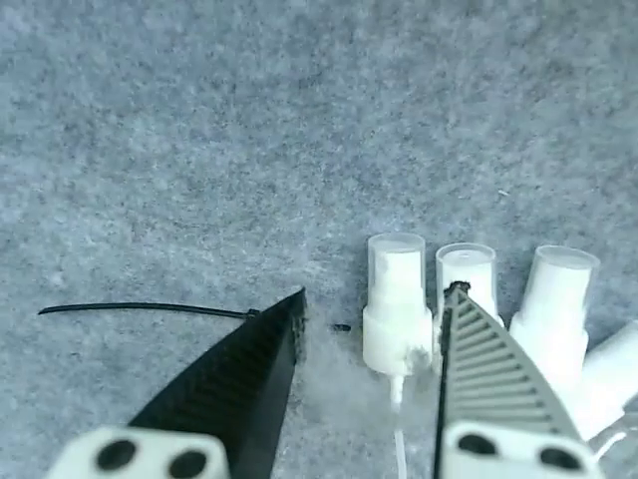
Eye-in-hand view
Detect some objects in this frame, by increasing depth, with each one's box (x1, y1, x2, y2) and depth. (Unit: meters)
white spray bottle nozzle: [520, 244, 600, 329]; 0.133 m
white spray bottle nozzle: [436, 242, 497, 318]; 0.136 m
white spray bottle nozzle: [363, 233, 432, 376]; 0.138 m
white spray bottle nozzle: [581, 321, 638, 408]; 0.143 m
black cable tie: [38, 302, 352, 332]; 0.159 m

